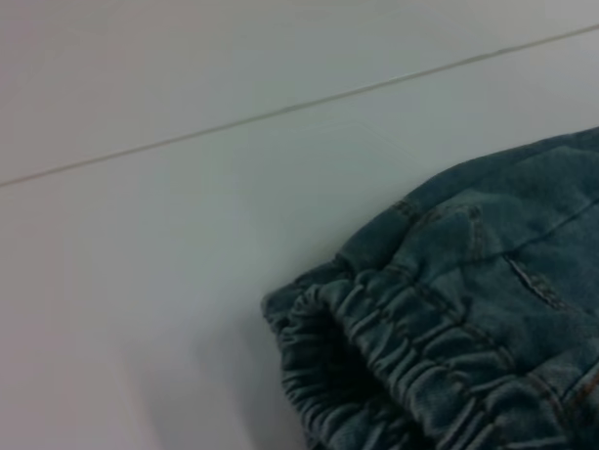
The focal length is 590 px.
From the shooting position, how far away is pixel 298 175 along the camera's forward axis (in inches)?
12.81

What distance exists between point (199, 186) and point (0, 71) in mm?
161

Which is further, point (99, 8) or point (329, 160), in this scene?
point (99, 8)

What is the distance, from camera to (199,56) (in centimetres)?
39.4

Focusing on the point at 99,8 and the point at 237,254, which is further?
the point at 99,8

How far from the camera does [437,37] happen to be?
43.4 cm

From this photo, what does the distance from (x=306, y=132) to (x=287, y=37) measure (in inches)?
4.02

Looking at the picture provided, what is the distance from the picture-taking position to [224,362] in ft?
0.836

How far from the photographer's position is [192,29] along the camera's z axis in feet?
1.360

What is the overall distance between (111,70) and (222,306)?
191mm

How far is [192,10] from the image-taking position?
0.431m

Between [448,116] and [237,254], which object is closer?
[237,254]

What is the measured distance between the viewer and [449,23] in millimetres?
447

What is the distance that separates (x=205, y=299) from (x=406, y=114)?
179 mm

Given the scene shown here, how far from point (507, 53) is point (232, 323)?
11.51 inches

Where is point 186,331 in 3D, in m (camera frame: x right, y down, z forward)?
(-0.050, 0.047, 0.262)

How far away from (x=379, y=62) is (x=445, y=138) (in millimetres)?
82

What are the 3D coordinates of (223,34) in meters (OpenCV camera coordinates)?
(-0.053, -0.132, 0.414)

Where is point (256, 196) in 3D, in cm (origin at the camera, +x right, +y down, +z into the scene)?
(-2.3, -1.5, 31.3)

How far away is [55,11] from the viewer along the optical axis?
41.5 centimetres

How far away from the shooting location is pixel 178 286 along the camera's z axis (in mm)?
276
